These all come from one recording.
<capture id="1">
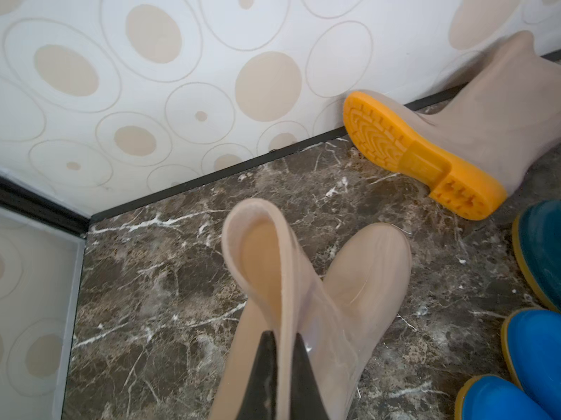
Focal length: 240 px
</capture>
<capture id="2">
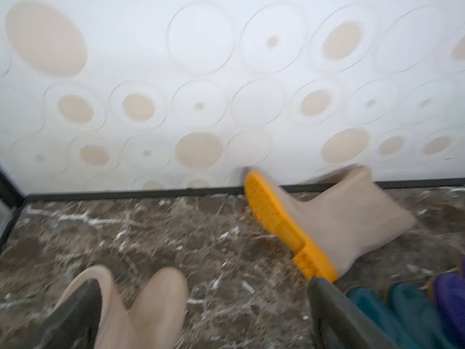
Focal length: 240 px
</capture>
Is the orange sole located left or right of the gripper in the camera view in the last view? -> Right
